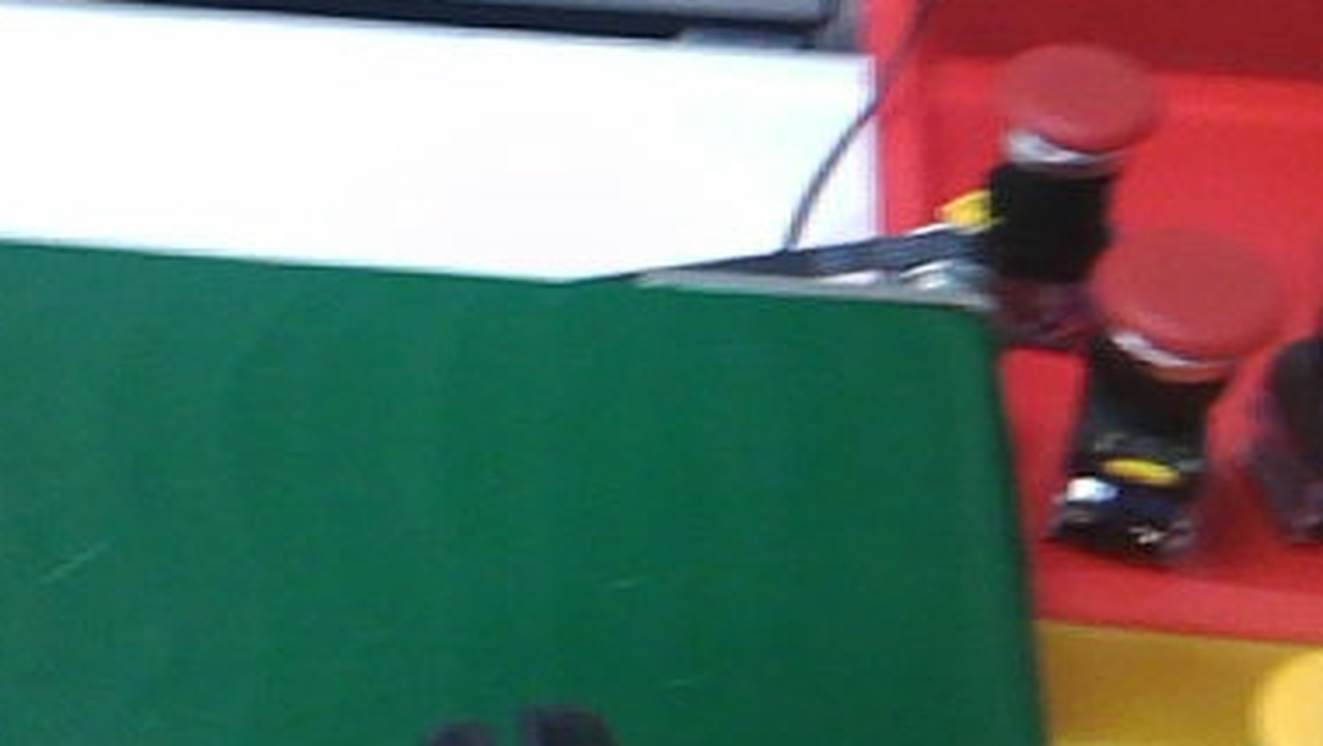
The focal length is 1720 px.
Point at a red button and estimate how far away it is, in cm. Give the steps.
Pixel: (1086, 99)
Edge pixels: (1008, 63), (1151, 129)
Size in the image = sqrt((1151 - 1008)^2 + (129 - 63)^2) = 157 px
Real size: about 3.7 cm
Depth = focal length * real size / size in the image = 1720 * 3.7 / 157 = 40.5 cm
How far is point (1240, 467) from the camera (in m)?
0.419
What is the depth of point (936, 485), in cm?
33.7
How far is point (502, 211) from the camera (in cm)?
49.9
